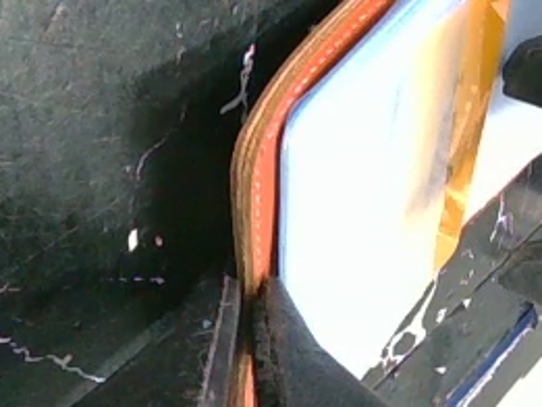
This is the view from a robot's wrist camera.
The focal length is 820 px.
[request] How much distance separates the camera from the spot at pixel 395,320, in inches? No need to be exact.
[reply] ~8 in
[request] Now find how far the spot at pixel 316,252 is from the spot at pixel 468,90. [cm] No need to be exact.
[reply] ~6 cm
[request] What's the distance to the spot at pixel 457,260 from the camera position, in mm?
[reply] ~275 mm
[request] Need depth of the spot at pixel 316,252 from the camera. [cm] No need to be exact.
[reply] ~15 cm
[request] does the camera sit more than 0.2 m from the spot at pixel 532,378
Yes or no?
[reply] yes
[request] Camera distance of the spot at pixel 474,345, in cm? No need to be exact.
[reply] ~35 cm
